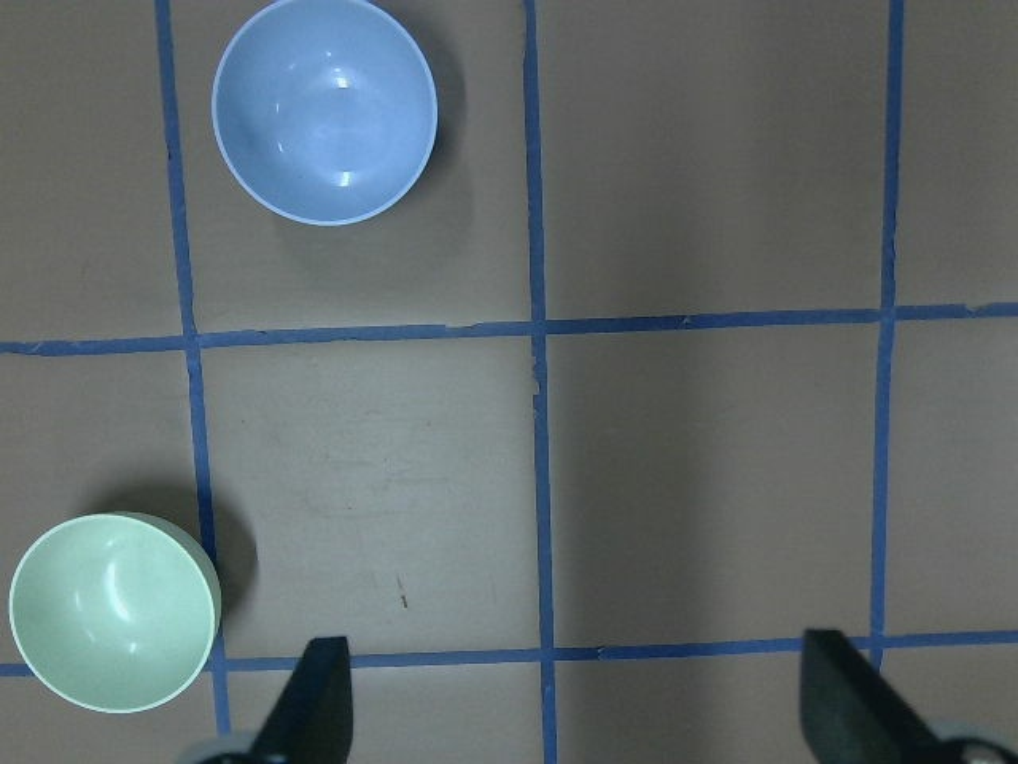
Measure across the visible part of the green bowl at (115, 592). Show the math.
True span ≈ 13.1 cm
Edges: (115, 514), (115, 712)
Span in the image = 712 − 514 = 198 px
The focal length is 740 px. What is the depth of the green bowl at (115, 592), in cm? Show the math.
Distance = focal length × true span ÷ span in the image = 740 × 13.1 ÷ 198 = 49.0 cm
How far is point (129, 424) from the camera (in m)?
0.522
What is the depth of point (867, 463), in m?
0.523
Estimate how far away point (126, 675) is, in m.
0.511
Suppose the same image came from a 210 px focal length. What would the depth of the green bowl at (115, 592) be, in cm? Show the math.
Distance = focal length × true span ÷ span in the image = 210 × 13.1 ÷ 198 = 13.9 cm
